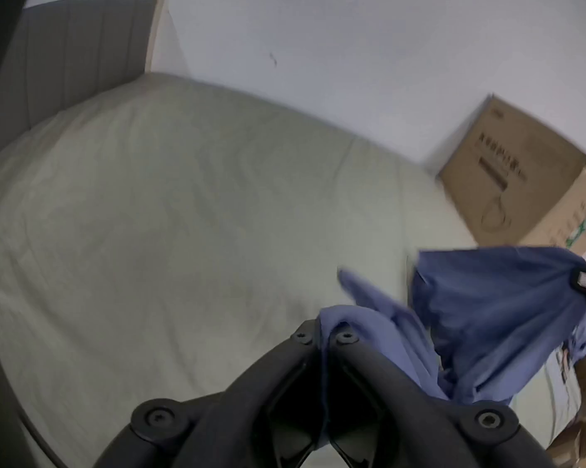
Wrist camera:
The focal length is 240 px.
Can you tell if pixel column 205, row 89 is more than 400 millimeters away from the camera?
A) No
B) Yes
B)
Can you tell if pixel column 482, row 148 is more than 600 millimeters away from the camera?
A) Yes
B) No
A)
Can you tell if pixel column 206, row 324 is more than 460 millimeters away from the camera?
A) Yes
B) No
B)
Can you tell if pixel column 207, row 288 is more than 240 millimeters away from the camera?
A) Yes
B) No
A)
